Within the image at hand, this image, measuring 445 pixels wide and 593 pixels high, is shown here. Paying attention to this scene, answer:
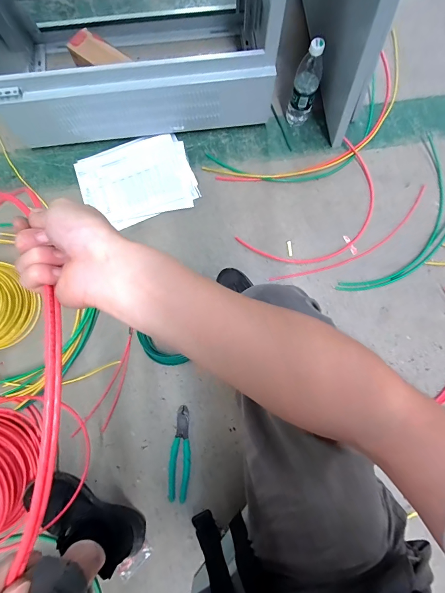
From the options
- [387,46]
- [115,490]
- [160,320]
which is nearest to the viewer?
[160,320]

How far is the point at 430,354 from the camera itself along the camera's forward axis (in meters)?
0.780

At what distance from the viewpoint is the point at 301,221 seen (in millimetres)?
860

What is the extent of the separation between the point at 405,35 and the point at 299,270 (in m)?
0.911

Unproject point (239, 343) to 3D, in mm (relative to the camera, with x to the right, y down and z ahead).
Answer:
(13, 34, 225)

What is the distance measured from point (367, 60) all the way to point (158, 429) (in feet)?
3.052

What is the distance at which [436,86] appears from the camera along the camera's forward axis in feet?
3.326

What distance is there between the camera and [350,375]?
225mm

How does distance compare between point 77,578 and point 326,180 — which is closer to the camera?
point 77,578

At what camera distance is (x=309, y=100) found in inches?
32.88

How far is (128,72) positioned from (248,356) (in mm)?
851

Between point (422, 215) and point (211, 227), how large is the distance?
1.861ft

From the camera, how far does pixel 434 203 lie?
844 millimetres

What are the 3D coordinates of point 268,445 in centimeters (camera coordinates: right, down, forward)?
(4.6, 14.9, 31.1)

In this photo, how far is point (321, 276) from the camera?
0.817 meters

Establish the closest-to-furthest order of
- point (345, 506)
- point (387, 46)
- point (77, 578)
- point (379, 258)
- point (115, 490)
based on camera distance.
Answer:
point (345, 506)
point (77, 578)
point (115, 490)
point (379, 258)
point (387, 46)

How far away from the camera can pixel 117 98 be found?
2.619 feet

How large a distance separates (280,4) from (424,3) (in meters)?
0.688

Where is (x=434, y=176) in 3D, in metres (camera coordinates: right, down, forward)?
(0.591, -0.336, 0.867)

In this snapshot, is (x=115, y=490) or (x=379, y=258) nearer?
(x=115, y=490)

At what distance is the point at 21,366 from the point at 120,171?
1.935 feet

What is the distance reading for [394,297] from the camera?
0.806m

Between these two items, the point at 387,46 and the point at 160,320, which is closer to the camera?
the point at 160,320
